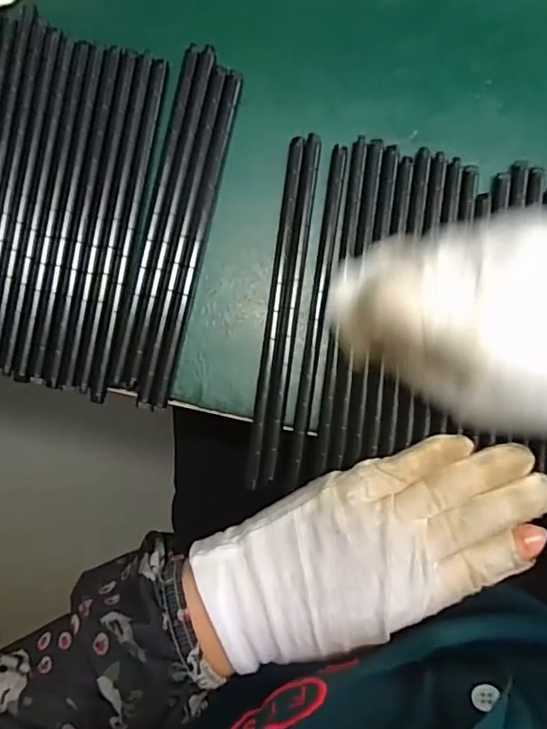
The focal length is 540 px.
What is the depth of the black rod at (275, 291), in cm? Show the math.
Edge pixels: (301, 136), (253, 489)
True size ≈ 17.6 cm
Size in the image = √((301 - 253)² + (489 - 136)²) = 356 px
Distance from the camera = focal length · true size / size in the image = 540 · 17.6 / 356 = 26.7 cm
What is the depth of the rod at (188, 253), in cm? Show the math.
Edge pixels: (224, 68), (146, 404)
True size ≈ 17.3 cm
Size in the image = √((224 - 146)² + (404 - 68)²) = 345 px
Distance from the camera = focal length · true size / size in the image = 540 · 17.3 / 345 = 27.1 cm
